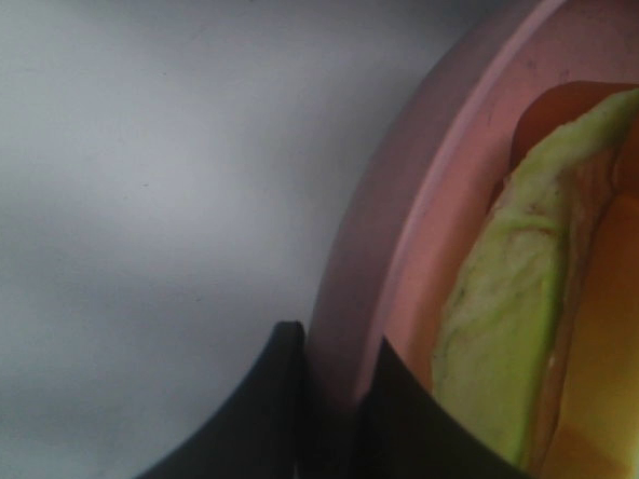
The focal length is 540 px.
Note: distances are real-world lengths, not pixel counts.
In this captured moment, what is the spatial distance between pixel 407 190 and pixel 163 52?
0.510 ft

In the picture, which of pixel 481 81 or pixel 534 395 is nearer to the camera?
pixel 481 81

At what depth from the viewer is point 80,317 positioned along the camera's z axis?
0.230m

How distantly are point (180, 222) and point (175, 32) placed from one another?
0.256 feet

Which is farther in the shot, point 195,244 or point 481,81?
point 195,244

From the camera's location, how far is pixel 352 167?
262 millimetres

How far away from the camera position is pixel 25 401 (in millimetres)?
231

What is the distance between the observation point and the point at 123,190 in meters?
0.222

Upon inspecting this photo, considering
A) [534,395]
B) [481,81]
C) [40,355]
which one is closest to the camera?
[481,81]

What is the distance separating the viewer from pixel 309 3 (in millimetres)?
231

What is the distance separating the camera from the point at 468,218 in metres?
0.150

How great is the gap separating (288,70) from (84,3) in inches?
3.27

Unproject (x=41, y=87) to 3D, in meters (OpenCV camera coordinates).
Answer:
(-0.103, -0.056, 0.200)

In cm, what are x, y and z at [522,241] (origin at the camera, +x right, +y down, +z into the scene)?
(5.5, 0.0, 14.5)

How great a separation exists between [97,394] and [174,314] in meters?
0.047

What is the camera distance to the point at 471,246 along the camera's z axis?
0.150 metres

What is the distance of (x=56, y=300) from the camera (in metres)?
0.224

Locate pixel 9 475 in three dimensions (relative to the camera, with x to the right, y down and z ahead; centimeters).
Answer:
(-13.3, 10.1, 23.7)

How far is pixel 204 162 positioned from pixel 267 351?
0.480 feet

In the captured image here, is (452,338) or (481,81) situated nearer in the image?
(481,81)

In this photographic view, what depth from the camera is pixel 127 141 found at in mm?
217

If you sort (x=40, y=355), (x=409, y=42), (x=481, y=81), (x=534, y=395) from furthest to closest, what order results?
1. (x=409, y=42)
2. (x=40, y=355)
3. (x=534, y=395)
4. (x=481, y=81)
